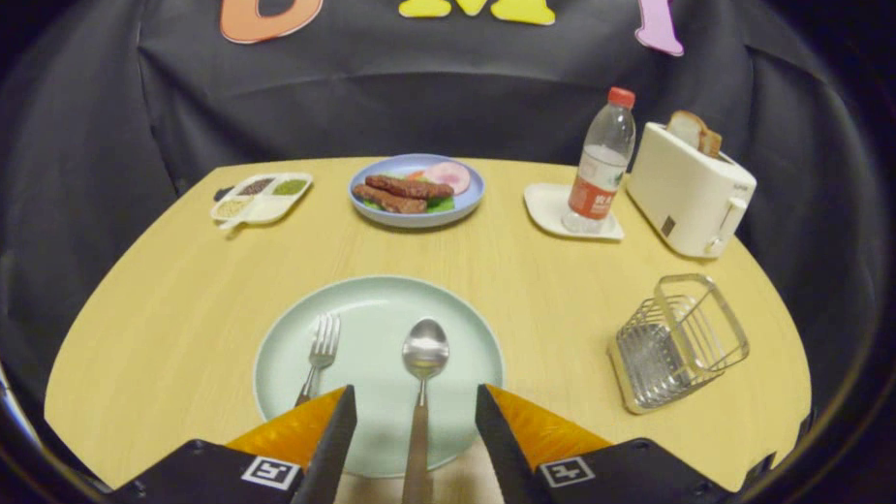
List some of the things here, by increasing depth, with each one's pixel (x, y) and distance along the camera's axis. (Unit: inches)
1. silver fork: [323, 353]; 9.9 in
2. plastic water bottle: [609, 141]; 11.3 in
3. light green plate: [376, 314]; 11.4 in
4. brown sausage: [388, 202]; 16.1 in
5. brown sausage: [408, 188]; 16.8 in
6. white square plate: [546, 204]; 17.5 in
7. blue plate: [468, 202]; 17.6 in

